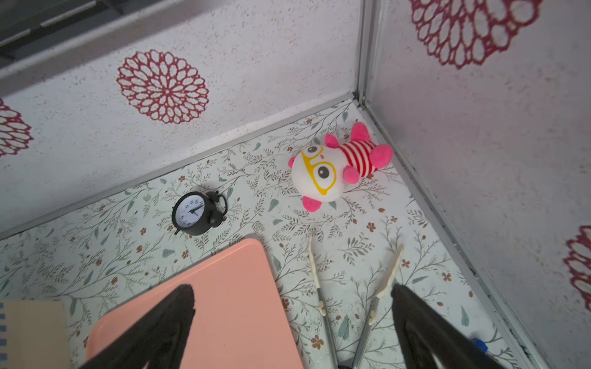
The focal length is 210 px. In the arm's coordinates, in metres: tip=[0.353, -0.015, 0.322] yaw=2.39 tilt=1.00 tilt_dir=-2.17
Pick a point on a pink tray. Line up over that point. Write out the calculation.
Pink tray: pixel (241, 332)
Going straight down, the gripper lands at: (331, 302)
Offset right in the picture ~ -0.161 m
Offset up in the picture ~ -0.043 m
Picture right, in the arm's axes = (cos(yaw), sin(yaw)) = (cos(2.39), sin(2.39)) = (-0.731, 0.683)
Picture up, in the arm's axes = (-sin(yaw), cos(yaw)) = (-0.683, -0.731)
Move = offset right * picture right + offset up * picture up = -0.161 * (-0.731, 0.683) + (-0.043) * (-0.683, -0.731) = (0.147, -0.079) m
Goal = tip + move = (0.353, -0.015) + (0.147, -0.079) = (0.500, -0.094) m
Length of the move = sqrt(0.147**2 + (-0.079)**2) = 0.167 m
Lined up already (within 0.02 m)? 0.167 >= 0.02, so no
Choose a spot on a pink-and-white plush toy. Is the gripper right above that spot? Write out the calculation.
Pink-and-white plush toy: pixel (327, 167)
Going straight down, the gripper lands at: (331, 302)
Offset right in the picture ~ 0.015 m
Offset up in the picture ~ 0.206 m
Picture right, in the arm's axes = (cos(yaw), sin(yaw)) = (cos(2.39), sin(2.39)) = (-0.731, 0.683)
Picture up, in the arm's axes = (-sin(yaw), cos(yaw)) = (-0.683, -0.731)
Move = offset right * picture right + offset up * picture up = 0.015 * (-0.731, 0.683) + 0.206 * (-0.683, -0.731) = (-0.152, -0.140) m
Goal = tip + move = (0.353, -0.015) + (-0.152, -0.140) = (0.201, -0.155) m
Length of the move = sqrt((-0.152)**2 + (-0.140)**2) = 0.207 m
Lined up (within 0.02 m)? 0.207 >= 0.02, so no
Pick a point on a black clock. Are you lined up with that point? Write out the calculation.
Black clock: pixel (198, 216)
Going straight down, the gripper lands at: (331, 302)
Offset right in the picture ~ -0.277 m
Offset up in the picture ~ 0.159 m
Picture right, in the arm's axes = (cos(yaw), sin(yaw)) = (cos(2.39), sin(2.39)) = (-0.731, 0.683)
Picture up, in the arm's axes = (-sin(yaw), cos(yaw)) = (-0.683, -0.731)
Move = offset right * picture right + offset up * picture up = -0.277 * (-0.731, 0.683) + 0.159 * (-0.683, -0.731) = (0.094, -0.305) m
Goal = tip + move = (0.353, -0.015) + (0.094, -0.305) = (0.447, -0.320) m
Length of the move = sqrt(0.094**2 + (-0.305)**2) = 0.319 m
Lined up (within 0.02 m)? 0.319 >= 0.02, so no
